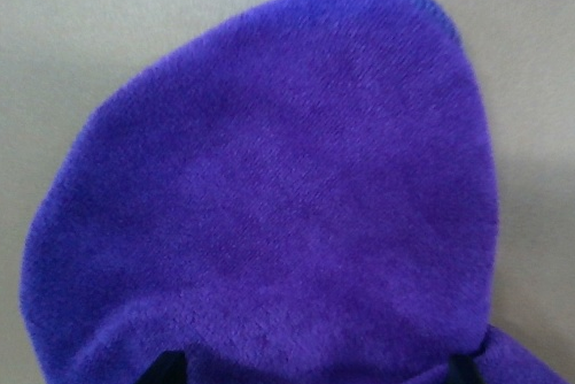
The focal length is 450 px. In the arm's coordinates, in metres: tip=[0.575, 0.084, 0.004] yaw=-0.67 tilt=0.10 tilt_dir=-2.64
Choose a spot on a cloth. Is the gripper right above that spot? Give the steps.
Cloth: at (272, 209)
Where the gripper would land: (321, 362)
Error right in the picture ≈ -0.015 m
Error up in the picture ≈ 0.059 m
Picture right, in the arm's axes = (cos(yaw), sin(yaw)) = (cos(-0.67), sin(-0.67)) = (0.784, -0.621)
Picture up, in the arm's axes = (-sin(yaw), cos(yaw)) = (0.621, 0.784)
Move = error right × picture right + error up × picture up = -0.015 × (0.784, -0.621) + 0.059 × (0.621, 0.784) = (0.025, 0.056) m
New position = tip + move = (0.575, 0.084) + (0.025, 0.056) = (0.600, 0.140) m
Distance to move = √(0.025² + 0.056²) = 0.061 m
Lined up (within 0.02 m)? 0.061 ≥ 0.02, so no
